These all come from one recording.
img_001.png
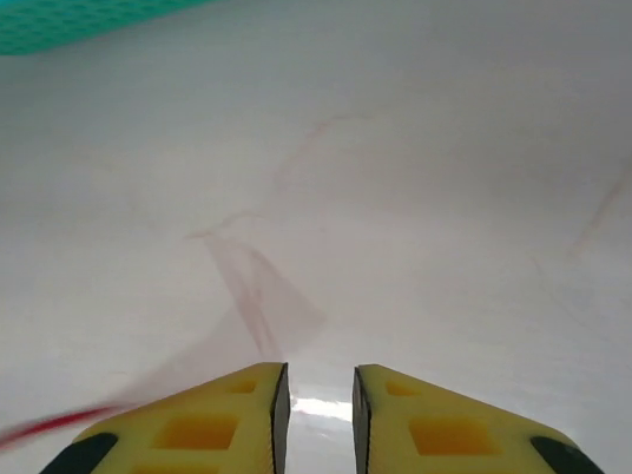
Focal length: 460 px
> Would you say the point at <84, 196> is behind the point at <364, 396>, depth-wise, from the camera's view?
yes
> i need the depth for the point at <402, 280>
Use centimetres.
approx. 17.9 cm
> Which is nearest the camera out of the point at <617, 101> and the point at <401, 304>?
the point at <617, 101>
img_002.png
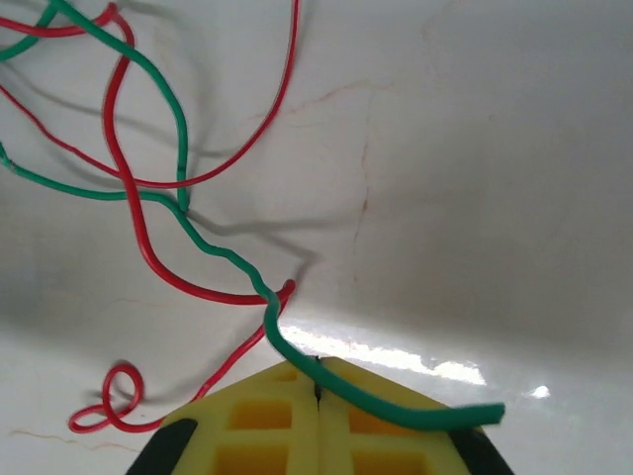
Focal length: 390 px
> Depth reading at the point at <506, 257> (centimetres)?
approx. 10.8 cm
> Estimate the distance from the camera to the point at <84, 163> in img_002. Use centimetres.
approx. 14.2 cm
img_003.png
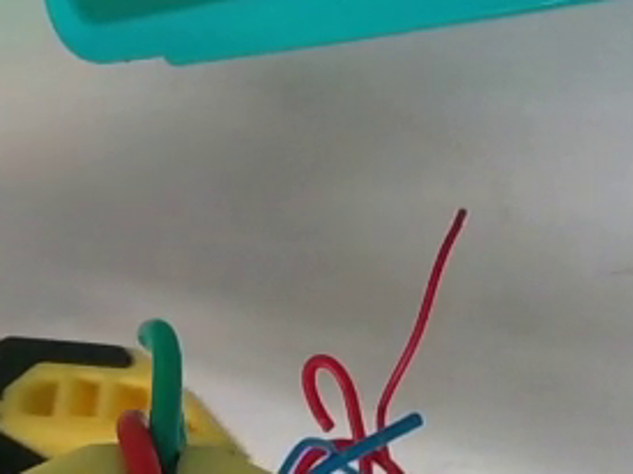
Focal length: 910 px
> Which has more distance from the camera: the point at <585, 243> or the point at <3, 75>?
the point at <3, 75>
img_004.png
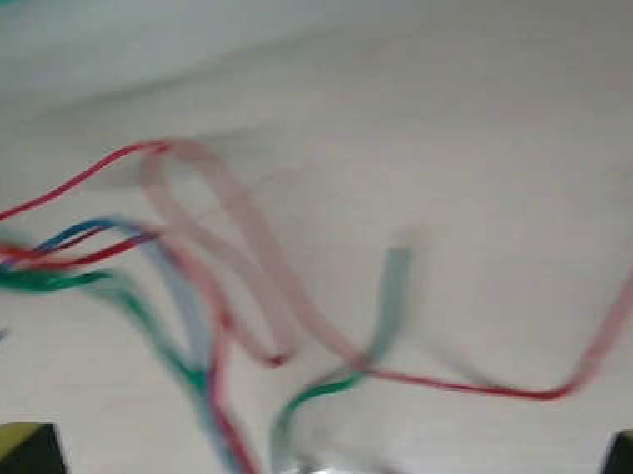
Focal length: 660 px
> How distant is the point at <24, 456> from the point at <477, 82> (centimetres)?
approx. 15.4 cm
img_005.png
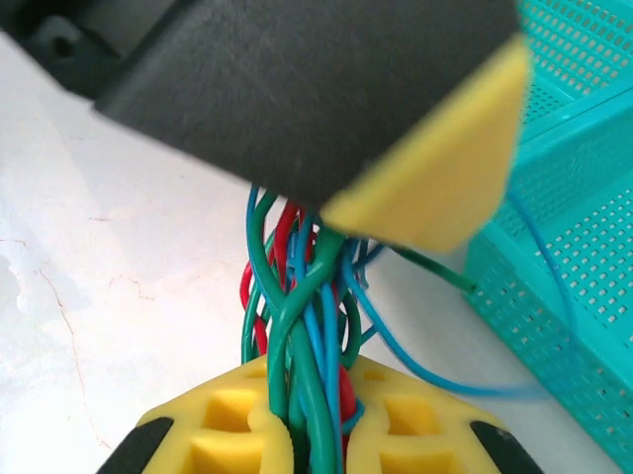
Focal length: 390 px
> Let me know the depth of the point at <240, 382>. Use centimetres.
approx. 7.6 cm
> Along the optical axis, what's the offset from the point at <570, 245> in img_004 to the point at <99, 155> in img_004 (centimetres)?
approx. 8.2 cm
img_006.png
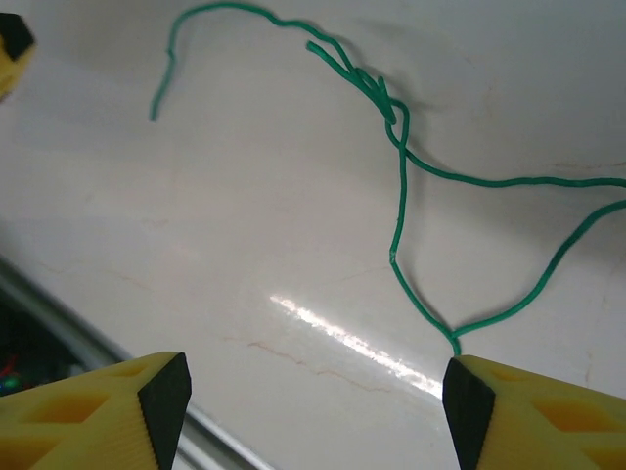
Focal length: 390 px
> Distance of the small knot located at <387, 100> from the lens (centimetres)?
approx. 19.6 cm
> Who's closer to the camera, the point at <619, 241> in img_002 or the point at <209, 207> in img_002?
the point at <619, 241> in img_002
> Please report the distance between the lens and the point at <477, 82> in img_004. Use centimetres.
approx. 19.1 cm
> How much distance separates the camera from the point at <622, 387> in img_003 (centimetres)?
approx. 28.8 cm
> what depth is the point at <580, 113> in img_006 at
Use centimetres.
approx. 16.0 cm
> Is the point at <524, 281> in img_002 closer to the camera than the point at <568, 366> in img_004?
yes
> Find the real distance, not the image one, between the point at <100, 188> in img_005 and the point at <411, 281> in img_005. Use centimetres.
approx. 27.1 cm
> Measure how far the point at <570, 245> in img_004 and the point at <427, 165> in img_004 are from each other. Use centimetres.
approx. 4.8 cm
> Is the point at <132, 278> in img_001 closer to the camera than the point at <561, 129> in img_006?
no
